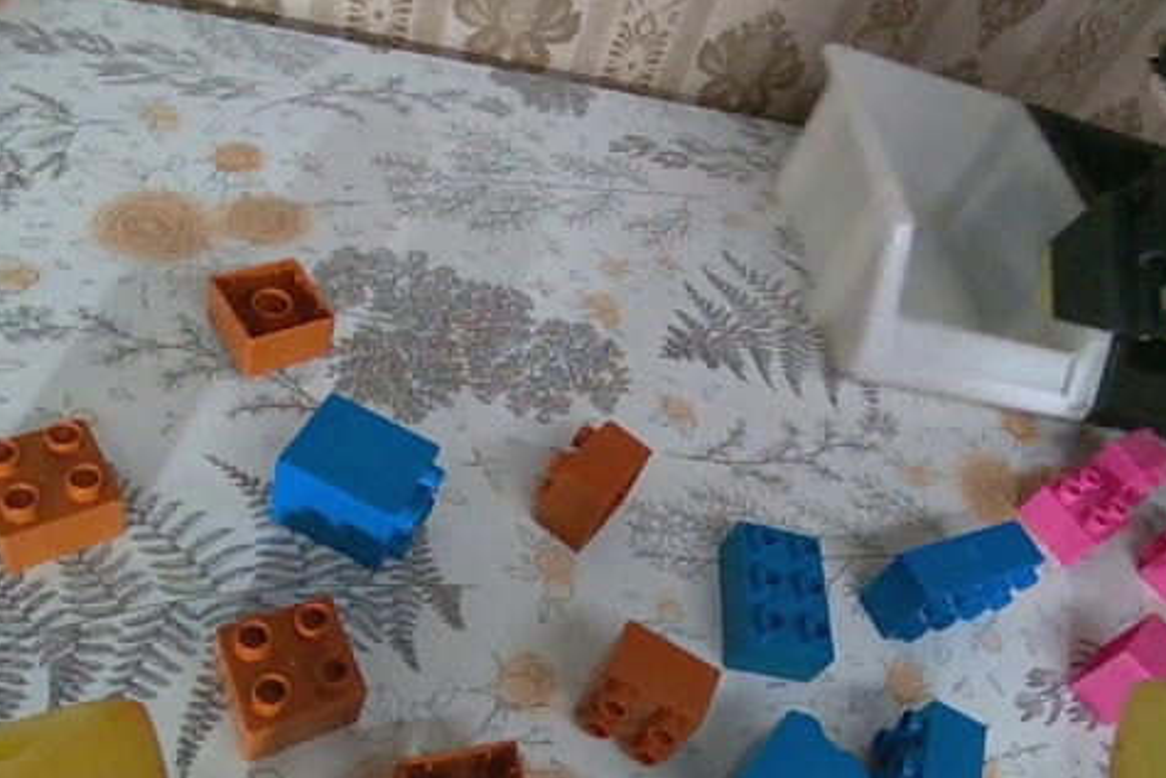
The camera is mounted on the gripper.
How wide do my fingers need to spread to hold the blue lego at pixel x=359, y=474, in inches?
roughly 1.7 in
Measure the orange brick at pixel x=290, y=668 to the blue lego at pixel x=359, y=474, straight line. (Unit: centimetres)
Around 5.9 cm, point to point.
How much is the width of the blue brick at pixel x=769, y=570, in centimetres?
It's about 3.5 cm across.
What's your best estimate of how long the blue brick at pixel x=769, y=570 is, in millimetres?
Around 50 mm, longest side.
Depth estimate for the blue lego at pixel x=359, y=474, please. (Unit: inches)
11.2 in.
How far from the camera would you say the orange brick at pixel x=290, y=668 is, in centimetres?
Roughly 25.0 cm from the viewpoint.
